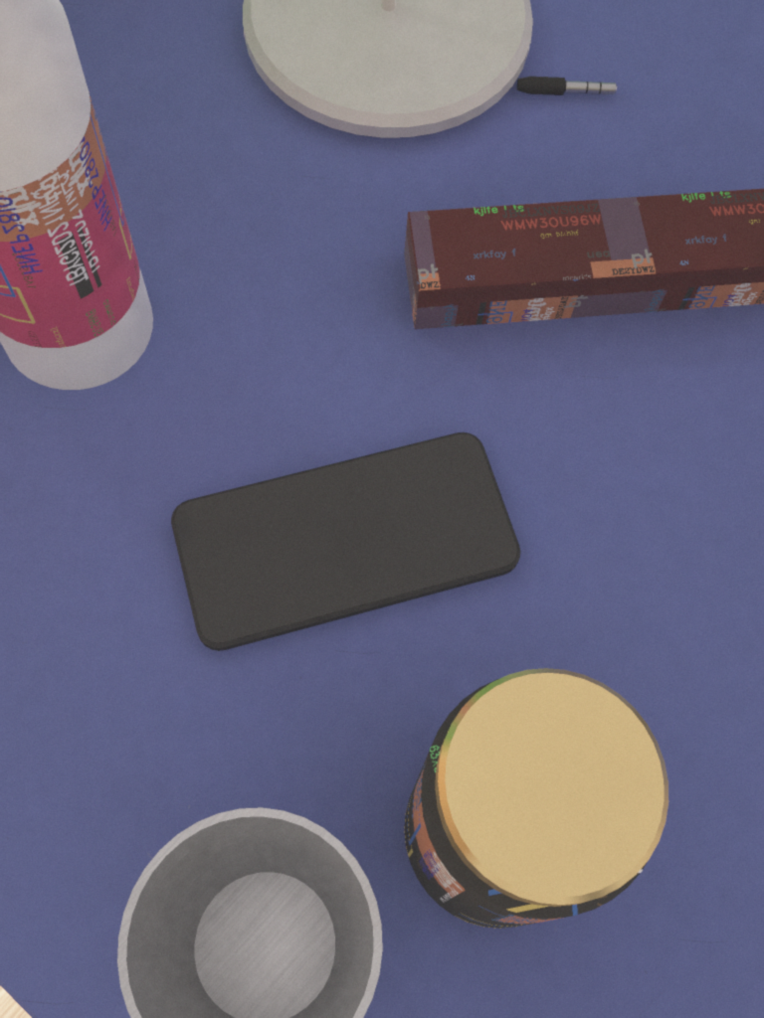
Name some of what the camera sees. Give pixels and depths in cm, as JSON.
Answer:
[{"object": "cup", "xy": [251, 924], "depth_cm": 44.4}, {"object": "jar", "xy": [536, 800], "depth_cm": 33.0}]

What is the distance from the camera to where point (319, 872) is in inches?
16.60

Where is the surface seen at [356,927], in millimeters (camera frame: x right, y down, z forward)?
(-9, 154, 401)

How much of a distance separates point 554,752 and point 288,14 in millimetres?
465

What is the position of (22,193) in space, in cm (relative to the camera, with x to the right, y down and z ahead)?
(-13.4, -11.8, 40.6)

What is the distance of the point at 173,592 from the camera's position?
501mm

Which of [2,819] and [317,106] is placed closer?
[2,819]

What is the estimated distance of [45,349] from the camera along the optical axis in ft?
1.65

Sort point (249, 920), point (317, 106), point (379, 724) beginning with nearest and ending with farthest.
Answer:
point (249, 920) → point (379, 724) → point (317, 106)

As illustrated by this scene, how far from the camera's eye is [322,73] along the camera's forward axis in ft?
1.97

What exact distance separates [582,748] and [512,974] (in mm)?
159

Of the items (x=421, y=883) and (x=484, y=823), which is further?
(x=421, y=883)

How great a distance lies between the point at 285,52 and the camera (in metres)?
0.60

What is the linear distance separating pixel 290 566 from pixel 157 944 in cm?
17.2

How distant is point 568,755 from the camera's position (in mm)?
336

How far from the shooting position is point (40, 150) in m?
0.39

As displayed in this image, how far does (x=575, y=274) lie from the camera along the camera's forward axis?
0.53 meters

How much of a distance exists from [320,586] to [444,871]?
16.7cm
